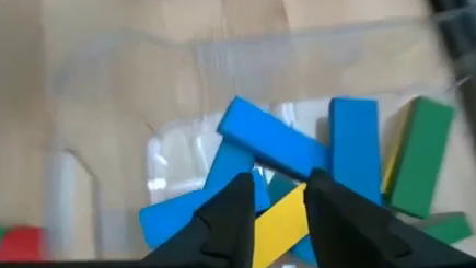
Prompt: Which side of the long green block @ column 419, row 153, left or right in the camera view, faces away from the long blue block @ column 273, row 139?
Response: right

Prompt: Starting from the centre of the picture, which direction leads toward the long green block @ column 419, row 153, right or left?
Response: right

